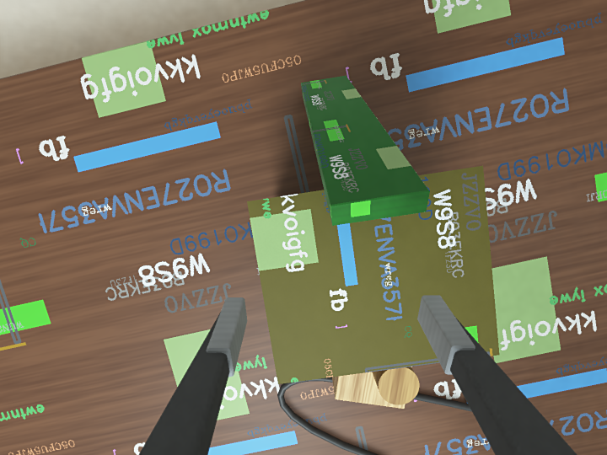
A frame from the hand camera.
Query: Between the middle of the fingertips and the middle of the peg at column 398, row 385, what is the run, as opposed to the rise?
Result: 11.6 cm
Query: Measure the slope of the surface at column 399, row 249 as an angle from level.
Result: 0 degrees
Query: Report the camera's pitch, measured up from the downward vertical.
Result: 6 degrees
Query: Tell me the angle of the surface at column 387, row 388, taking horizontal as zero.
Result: 0 degrees
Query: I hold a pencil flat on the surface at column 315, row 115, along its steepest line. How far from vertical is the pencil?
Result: 35 degrees
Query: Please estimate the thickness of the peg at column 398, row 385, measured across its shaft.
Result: 3.0 cm
